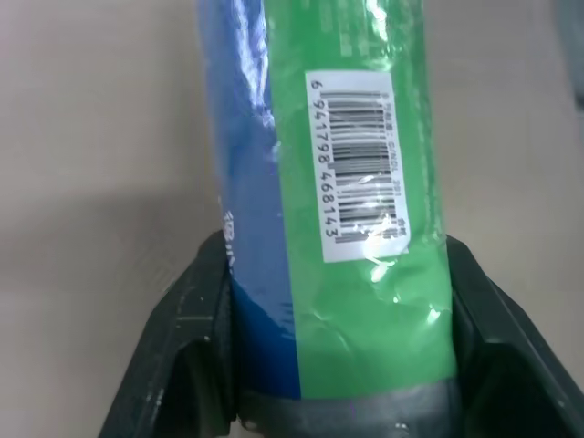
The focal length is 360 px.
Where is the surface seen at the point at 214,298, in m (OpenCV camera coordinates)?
(-0.013, 0.014, 0.062)

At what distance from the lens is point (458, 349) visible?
0.206 ft

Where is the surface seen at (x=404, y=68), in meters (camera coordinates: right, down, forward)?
(0.020, -0.027, 0.063)

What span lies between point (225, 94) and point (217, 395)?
5.3cm

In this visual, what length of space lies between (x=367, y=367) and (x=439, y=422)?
0.017 m

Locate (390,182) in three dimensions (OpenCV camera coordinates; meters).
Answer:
(0.017, -0.006, 0.061)

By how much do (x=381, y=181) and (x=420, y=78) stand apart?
2.2 cm

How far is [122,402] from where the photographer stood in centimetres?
5.4

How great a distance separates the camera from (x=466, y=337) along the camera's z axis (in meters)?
0.061

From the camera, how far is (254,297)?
2.47 inches

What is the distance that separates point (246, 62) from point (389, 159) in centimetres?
2.9

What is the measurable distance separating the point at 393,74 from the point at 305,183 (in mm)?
25

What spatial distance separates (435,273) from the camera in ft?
0.204

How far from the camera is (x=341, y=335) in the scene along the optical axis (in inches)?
2.28

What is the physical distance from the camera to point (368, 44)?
6.1 cm

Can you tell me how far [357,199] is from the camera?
59mm

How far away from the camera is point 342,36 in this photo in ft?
0.197
